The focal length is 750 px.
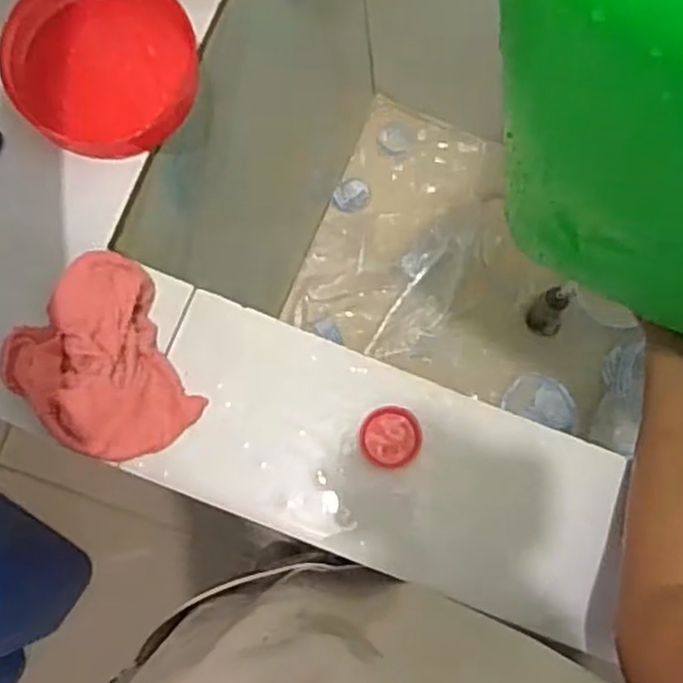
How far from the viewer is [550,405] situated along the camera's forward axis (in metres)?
0.89

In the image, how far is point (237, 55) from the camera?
0.61 m

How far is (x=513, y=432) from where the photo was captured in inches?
19.20

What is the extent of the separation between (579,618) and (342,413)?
204mm

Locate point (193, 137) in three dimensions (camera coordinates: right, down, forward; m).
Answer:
(-0.107, -0.148, 0.585)

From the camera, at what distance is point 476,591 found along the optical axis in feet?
1.52

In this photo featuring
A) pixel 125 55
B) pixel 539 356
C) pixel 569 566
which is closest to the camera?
pixel 569 566

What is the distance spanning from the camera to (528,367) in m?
0.91

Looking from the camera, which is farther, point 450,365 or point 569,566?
point 450,365

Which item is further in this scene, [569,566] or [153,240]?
[153,240]

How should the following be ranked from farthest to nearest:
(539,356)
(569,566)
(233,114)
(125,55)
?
(539,356)
(233,114)
(125,55)
(569,566)

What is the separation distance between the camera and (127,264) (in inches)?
19.58

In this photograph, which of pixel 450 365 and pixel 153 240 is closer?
pixel 153 240

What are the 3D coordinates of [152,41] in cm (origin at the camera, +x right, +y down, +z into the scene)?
(-12.4, -19.9, 53.8)

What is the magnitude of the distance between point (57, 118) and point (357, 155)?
501 mm

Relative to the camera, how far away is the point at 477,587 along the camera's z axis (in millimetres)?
465

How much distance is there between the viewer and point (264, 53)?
0.65 meters

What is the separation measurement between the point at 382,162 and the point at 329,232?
0.11 meters

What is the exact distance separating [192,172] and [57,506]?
36.21 inches

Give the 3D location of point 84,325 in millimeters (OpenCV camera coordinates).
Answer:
(-156, -7, 478)

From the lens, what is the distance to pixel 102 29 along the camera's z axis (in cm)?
53.7

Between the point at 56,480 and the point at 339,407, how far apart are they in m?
0.99

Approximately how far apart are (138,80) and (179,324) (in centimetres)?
16.7
